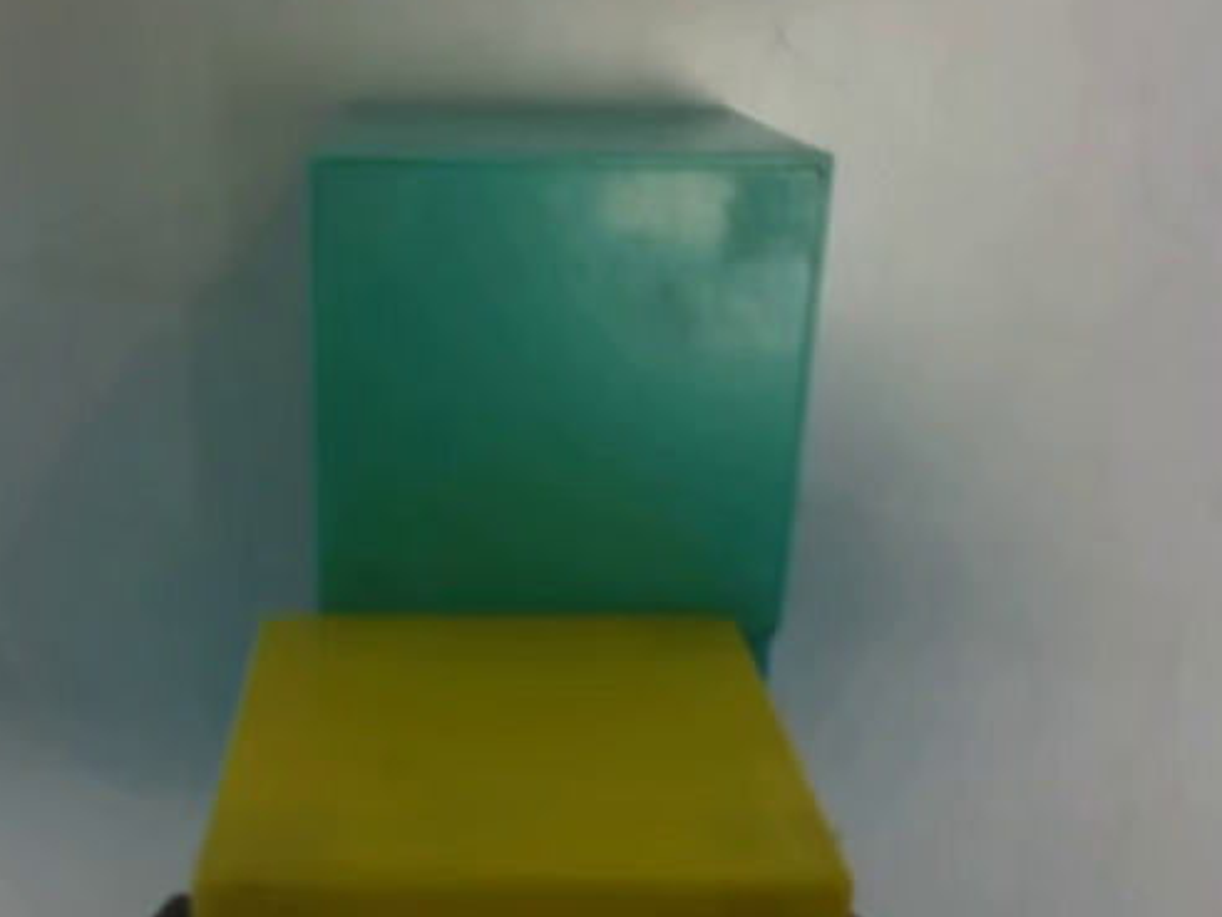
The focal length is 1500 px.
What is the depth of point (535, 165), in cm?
12.2
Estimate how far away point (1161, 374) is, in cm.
16.6
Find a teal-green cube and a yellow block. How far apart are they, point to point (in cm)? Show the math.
Teal-green cube: pixel (565, 296), depth ≈ 12.5 cm
Yellow block: pixel (520, 893), depth ≈ 9.8 cm
Gap in the image plane ≈ 4.4 cm
Depth gap = 12.5 − 9.8 = 2.7 cm
Distance = √(gap in the image plane² + depth gap²) = √(4.4² + 2.7²) = 5.2 cm
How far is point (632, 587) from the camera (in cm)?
13.6
